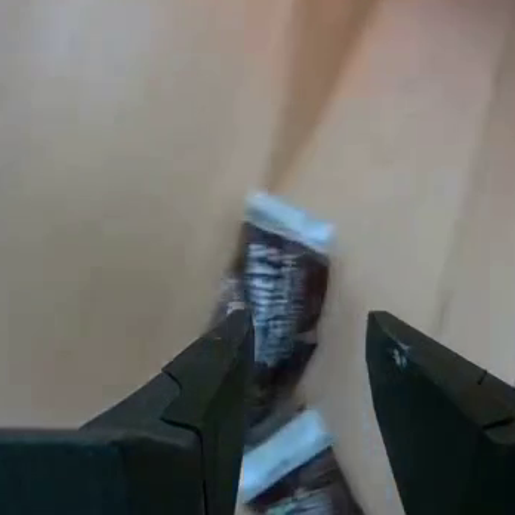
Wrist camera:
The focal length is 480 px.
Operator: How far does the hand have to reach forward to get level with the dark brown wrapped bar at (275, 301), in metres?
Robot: 0.021
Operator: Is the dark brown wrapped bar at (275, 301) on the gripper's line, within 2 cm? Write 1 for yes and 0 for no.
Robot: 1
